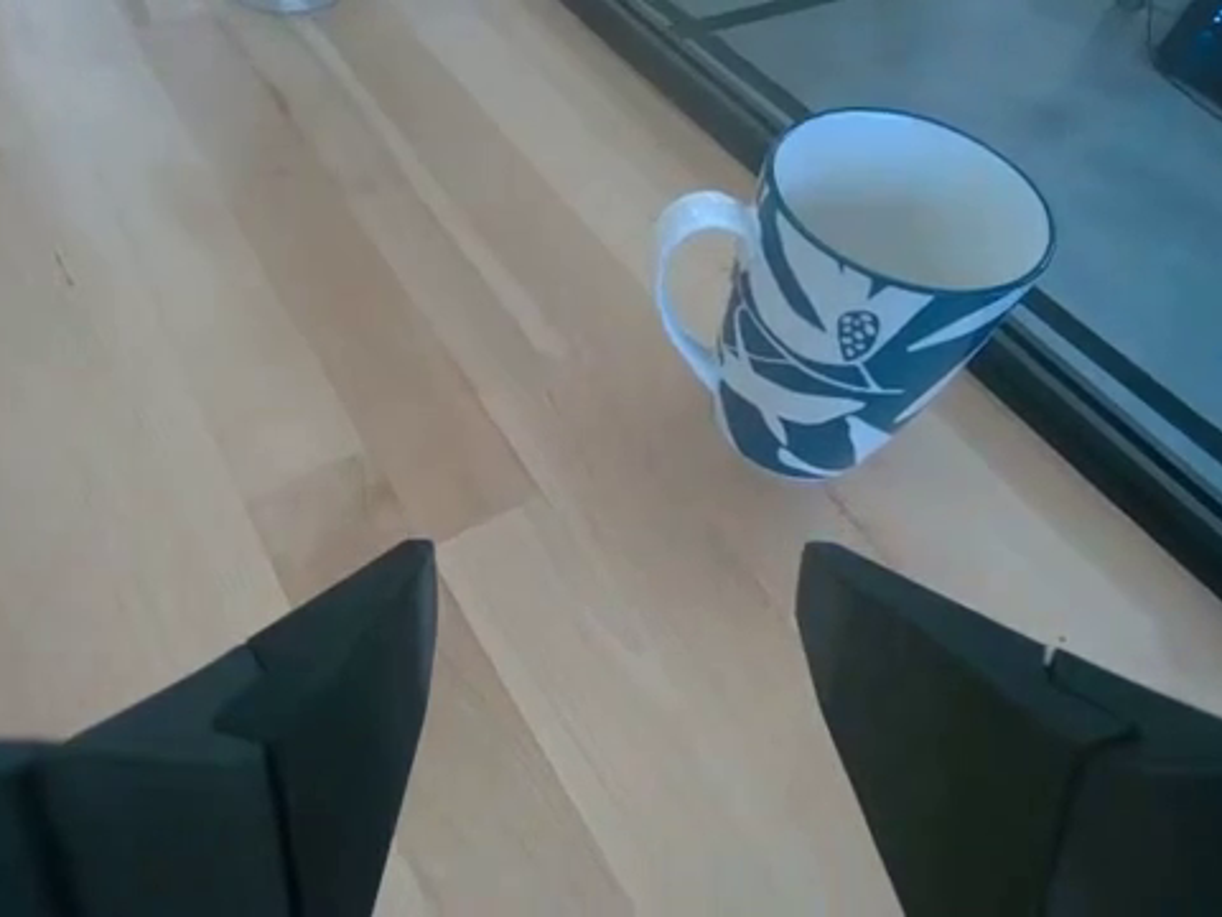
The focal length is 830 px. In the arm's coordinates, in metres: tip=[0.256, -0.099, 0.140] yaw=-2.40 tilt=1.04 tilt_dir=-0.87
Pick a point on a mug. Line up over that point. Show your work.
Mug: at (859, 294)
Where the gripper would land: (539, 868)
Offset right in the picture ≈ 0.081 m
Offset up in the picture ≈ 0.125 m
Picture right, in the arm's axes = (cos(yaw), sin(yaw)) = (cos(-2.40), sin(-2.40)) = (-0.737, -0.675)
Picture up, in the arm's axes = (-sin(yaw), cos(yaw)) = (0.675, -0.737)
Move = offset right × picture right + offset up × picture up = 0.081 × (-0.737, -0.675) + 0.125 × (0.675, -0.737) = (0.025, -0.147) m
New position = tip + move = (0.256, -0.099) + (0.025, -0.147) = (0.281, -0.246) m
Length of the move = √(0.025² + (-0.147)²) = 0.149 m
Lined up to begin with (within 0.02 m)? 0.149 ≥ 0.02, so no
